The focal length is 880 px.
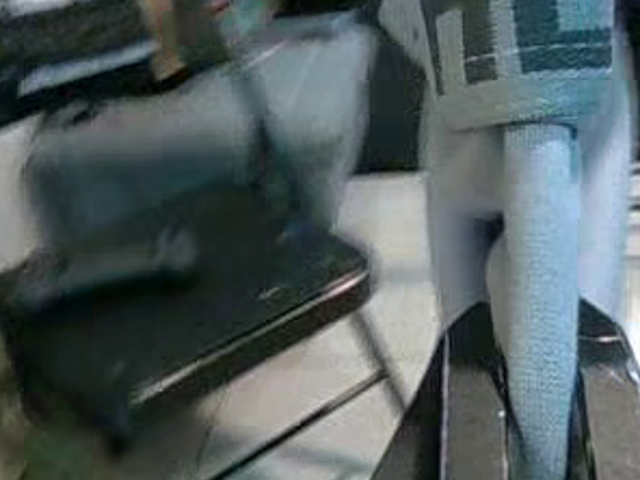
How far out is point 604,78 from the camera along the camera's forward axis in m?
0.093

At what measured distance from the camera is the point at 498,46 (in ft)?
0.322

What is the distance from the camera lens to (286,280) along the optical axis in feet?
3.417

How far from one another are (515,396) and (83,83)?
41.82 inches

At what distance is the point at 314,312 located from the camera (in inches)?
39.44

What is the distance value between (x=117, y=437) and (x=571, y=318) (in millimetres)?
886

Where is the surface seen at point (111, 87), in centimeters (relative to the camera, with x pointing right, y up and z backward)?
(-25.3, 18.9, -111.9)

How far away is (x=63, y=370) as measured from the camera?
0.948m

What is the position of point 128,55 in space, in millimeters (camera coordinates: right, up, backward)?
(-228, 225, -1097)

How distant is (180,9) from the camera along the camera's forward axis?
1.155 meters

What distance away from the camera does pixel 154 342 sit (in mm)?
964

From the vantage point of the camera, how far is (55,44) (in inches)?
41.05

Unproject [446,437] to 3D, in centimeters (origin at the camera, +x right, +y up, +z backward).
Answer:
(1.1, -1.7, -7.3)

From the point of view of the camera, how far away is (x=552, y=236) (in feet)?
0.282
